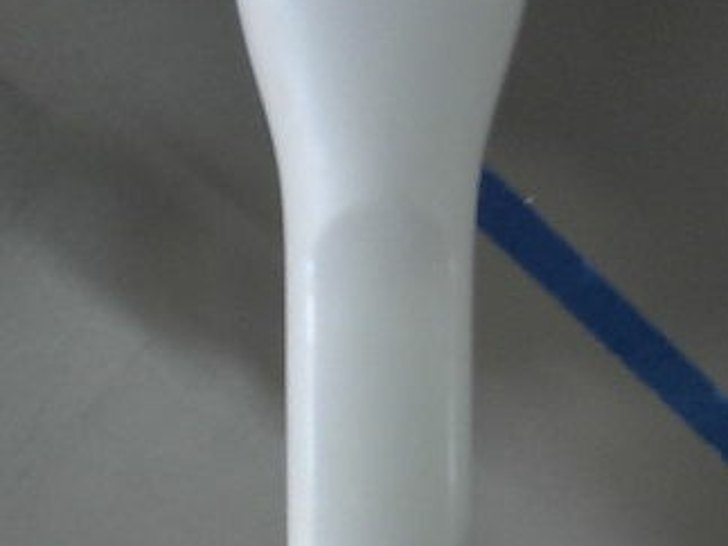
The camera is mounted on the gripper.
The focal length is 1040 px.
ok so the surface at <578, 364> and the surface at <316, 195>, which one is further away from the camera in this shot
surface at <578, 364>

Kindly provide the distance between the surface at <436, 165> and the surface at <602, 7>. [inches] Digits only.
3.5

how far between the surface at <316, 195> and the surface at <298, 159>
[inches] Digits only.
0.2

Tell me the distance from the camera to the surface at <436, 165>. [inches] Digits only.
5.1

